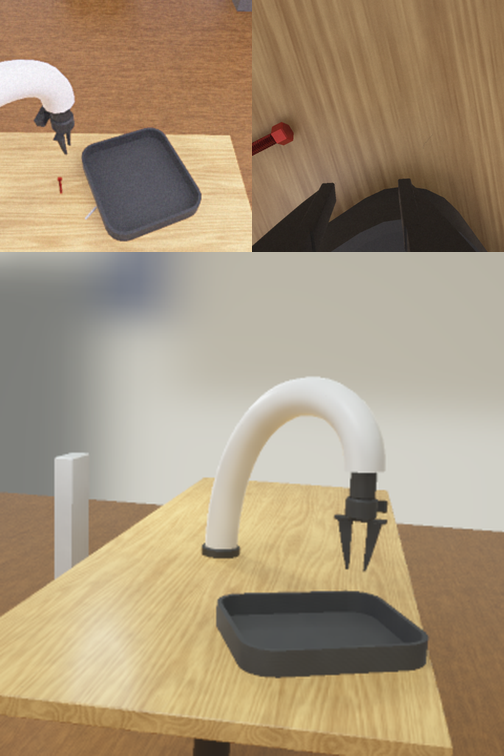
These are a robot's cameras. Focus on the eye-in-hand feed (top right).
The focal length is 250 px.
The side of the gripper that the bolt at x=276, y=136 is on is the left.
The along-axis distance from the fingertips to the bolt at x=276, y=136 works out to 0.058 m.
